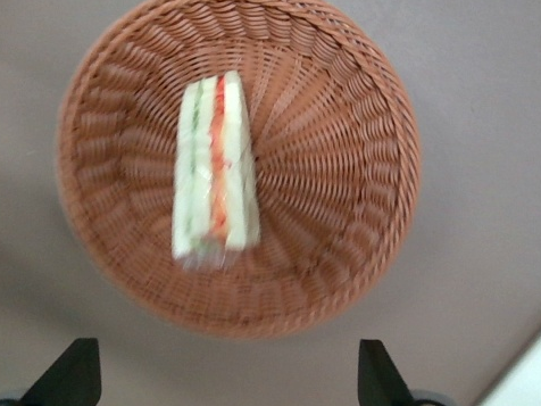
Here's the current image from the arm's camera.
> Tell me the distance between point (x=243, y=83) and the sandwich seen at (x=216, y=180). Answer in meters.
0.107
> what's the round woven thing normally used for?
It's normally used for holding or serving food and other small items.
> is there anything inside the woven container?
Yes, there's a wrapped sandwich in it.
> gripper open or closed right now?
The gripper is open, with its two black fingers well apart.
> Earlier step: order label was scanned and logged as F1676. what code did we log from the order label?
The order label was logged as F1676.
